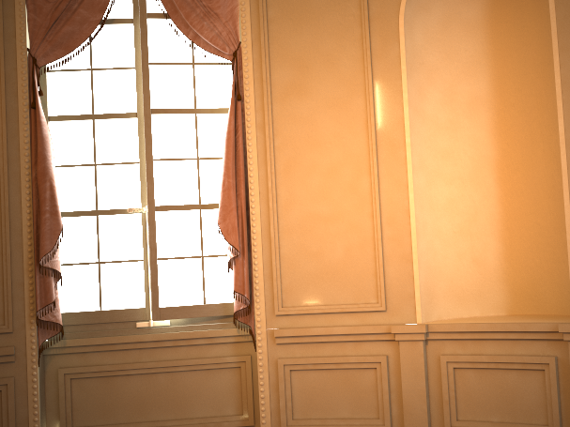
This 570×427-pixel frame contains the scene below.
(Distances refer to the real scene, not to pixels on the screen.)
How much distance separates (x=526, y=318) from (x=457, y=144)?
1.15m

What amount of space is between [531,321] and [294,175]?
168cm

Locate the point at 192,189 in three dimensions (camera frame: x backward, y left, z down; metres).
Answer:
(-5.42, 0.59, -0.16)

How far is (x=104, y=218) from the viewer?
5483 millimetres

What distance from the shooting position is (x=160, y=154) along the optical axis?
540 centimetres

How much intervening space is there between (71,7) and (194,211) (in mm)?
1469

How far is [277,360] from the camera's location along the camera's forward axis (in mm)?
5128

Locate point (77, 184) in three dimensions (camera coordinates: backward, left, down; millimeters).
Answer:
(-5496, 1322, -187)

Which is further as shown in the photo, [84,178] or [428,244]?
[84,178]

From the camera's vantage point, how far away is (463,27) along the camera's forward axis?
511 cm

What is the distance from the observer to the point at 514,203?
4.97m

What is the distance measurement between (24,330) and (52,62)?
1648 millimetres

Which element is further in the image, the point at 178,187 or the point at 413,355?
the point at 178,187

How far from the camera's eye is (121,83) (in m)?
5.53

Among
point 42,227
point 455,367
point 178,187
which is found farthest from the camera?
point 178,187

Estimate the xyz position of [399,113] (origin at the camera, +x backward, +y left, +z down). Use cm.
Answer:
(-491, -68, -60)

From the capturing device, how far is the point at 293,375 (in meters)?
5.10

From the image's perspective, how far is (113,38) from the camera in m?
5.55

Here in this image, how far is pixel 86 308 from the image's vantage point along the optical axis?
215 inches

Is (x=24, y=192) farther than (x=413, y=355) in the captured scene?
Yes

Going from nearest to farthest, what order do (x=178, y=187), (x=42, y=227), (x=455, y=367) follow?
(x=455, y=367), (x=42, y=227), (x=178, y=187)

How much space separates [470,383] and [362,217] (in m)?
1.16

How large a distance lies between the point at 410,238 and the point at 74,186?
220 cm
